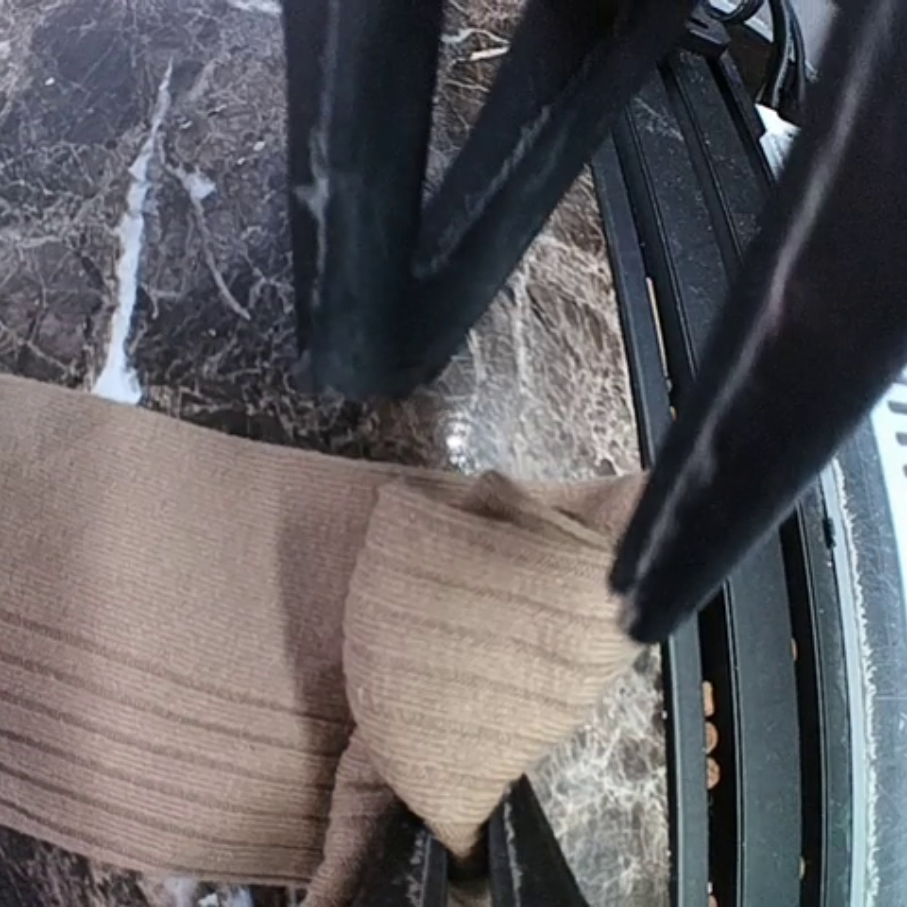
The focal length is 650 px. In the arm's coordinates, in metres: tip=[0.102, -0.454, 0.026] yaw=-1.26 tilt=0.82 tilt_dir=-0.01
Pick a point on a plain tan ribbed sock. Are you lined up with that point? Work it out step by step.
Plain tan ribbed sock: at (121, 599)
Where the gripper would land, going straight down: (442, 788)
Offset right in the image ≈ -0.055 m
Offset up in the image ≈ 0.030 m
Image right, in the arm's axes = (cos(yaw), sin(yaw)) = (cos(-1.26), sin(-1.26)) = (0.306, -0.952)
Image up, in the arm's axes = (-sin(yaw), cos(yaw)) = (0.952, 0.306)
Move = offset right × image right + offset up × image up = -0.055 × (0.306, -0.952) + 0.030 × (0.952, 0.306) = (0.012, 0.062) m
Goal = tip + move = (0.102, -0.454) + (0.012, 0.062) = (0.114, -0.392) m
Distance to move = √(0.012² + 0.062²) = 0.063 m
Lined up (within 0.02 m)? 0.063 ≥ 0.02, so no
